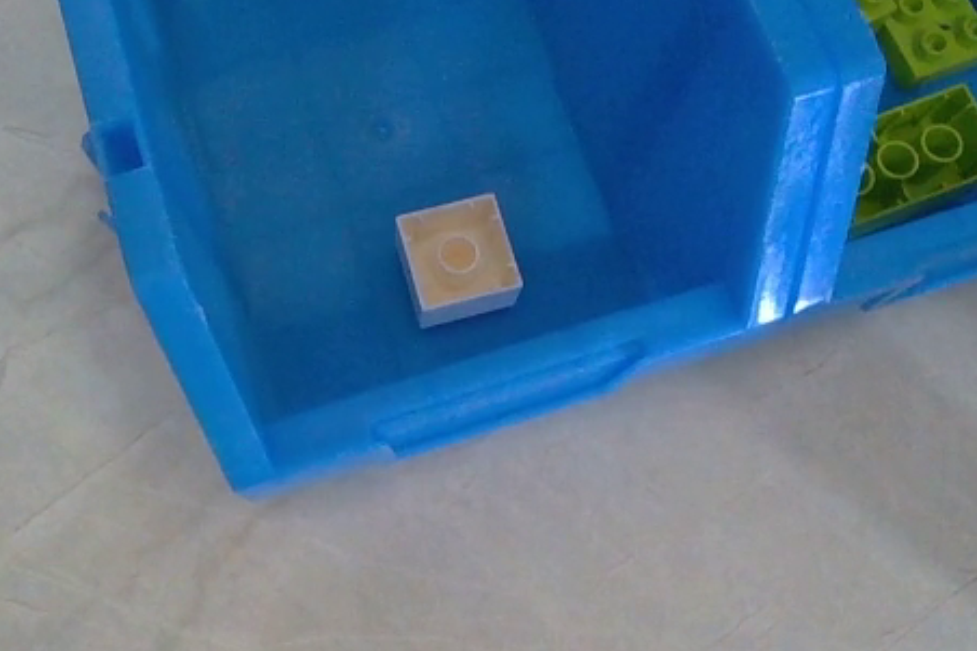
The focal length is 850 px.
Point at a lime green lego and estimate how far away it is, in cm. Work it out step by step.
Pixel: (939, 143)
Endpoints: (890, 112), (933, 199)
Span in pixels = √((933 − 890)² + (199 − 112)²) = 97 px
Physical span ≈ 3.2 cm
Depth = focal length × physical span ÷ span in pixels = 850 × 3.2 ÷ 97 = 28.0 cm
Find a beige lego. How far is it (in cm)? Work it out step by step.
Pixel: (463, 273)
Endpoints: (445, 206), (473, 315)
Span in pixels = √((473 − 445)² + (315 − 206)²) = 113 px
Physical span ≈ 3.5 cm
Depth = focal length × physical span ÷ span in pixels = 850 × 3.5 ÷ 113 = 26.3 cm
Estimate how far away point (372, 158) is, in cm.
29.1
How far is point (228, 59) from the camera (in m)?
0.30
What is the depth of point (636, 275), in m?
0.28
